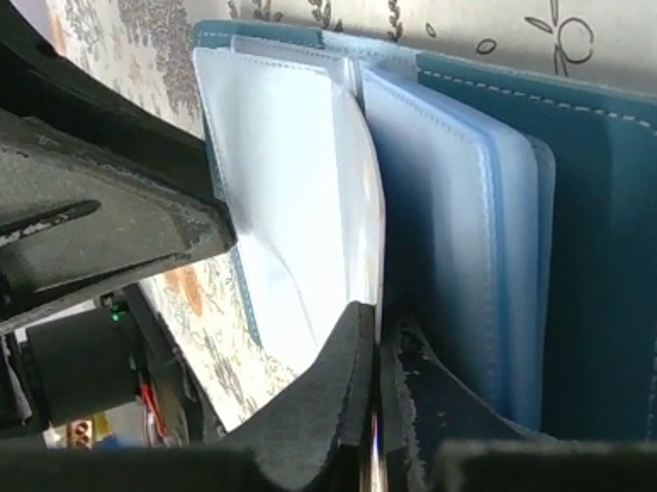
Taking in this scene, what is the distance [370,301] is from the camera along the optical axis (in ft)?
0.472

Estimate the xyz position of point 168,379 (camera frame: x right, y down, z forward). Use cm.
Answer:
(-8.6, 7.2, 40.8)

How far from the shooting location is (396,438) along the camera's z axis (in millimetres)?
82

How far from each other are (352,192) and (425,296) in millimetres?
33

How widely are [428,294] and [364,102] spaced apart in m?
0.042

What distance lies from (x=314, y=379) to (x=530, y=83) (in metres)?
0.053

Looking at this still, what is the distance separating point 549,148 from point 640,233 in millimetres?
18

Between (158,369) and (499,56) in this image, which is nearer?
(499,56)

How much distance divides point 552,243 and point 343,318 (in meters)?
0.041

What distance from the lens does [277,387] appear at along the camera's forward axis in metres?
0.264

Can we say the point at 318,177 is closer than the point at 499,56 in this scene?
No

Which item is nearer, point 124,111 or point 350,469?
point 350,469

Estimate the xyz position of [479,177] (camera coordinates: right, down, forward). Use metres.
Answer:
(0.022, -0.010, 0.105)

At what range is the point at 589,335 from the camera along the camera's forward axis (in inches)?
4.29

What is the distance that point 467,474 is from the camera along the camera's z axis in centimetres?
3.3

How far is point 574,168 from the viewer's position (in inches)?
4.07

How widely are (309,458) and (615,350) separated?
0.054 meters

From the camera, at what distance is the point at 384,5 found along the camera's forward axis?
143 mm

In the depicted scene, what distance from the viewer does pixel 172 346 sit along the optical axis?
1.361 feet

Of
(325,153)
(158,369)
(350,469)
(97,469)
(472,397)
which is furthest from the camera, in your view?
(158,369)

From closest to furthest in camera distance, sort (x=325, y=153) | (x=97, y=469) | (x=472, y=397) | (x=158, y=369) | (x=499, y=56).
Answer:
1. (x=97, y=469)
2. (x=472, y=397)
3. (x=499, y=56)
4. (x=325, y=153)
5. (x=158, y=369)

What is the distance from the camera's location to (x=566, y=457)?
0.033 m

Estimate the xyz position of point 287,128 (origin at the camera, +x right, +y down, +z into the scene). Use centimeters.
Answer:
(-0.9, -2.8, 17.2)
